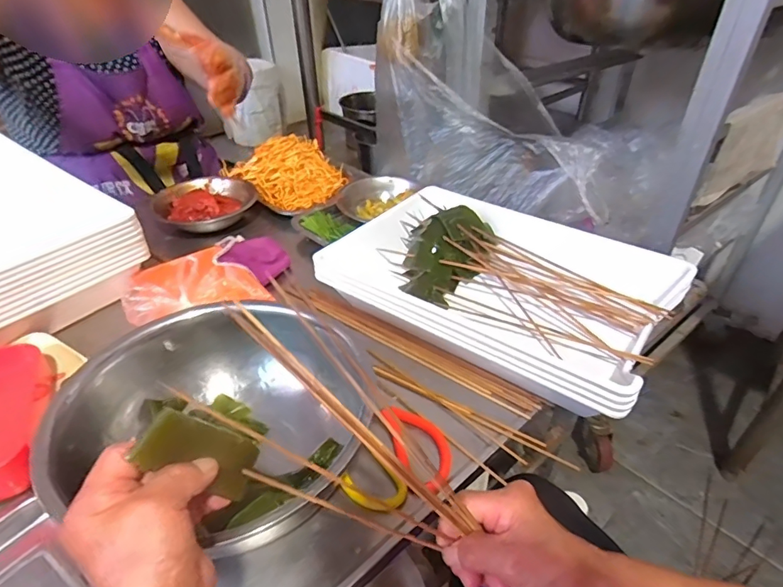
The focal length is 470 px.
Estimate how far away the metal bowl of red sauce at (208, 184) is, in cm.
79.7
